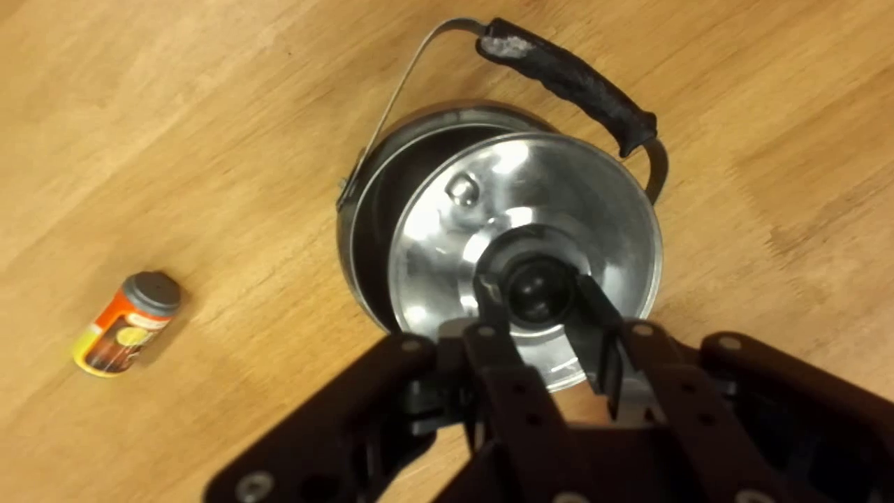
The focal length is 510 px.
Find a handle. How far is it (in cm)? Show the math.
Position in the image: (510, 46)
Edge pixels: (488, 26), (647, 141)
Apparent size = √((647 - 488)² + (141 - 26)²) = 196 px
Real size ≈ 7.5 cm
Distance = focal length × real size / apparent size = 510 × 7.5 / 196 = 19.5 cm
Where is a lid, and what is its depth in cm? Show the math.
Position in the image: (532, 196)
Edge pixels: (391, 243), (654, 217)
Apparent size = √((654 - 391)² + (243 - 217)²) = 264 px
Real size ≈ 9.3 cm
Distance = focal length × real size / apparent size = 510 × 9.3 / 264 = 18.0 cm
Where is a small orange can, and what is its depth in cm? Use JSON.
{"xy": [137, 313], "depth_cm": 25.3}
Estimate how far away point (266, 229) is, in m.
0.270
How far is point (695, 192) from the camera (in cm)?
27.2
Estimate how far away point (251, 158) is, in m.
0.260
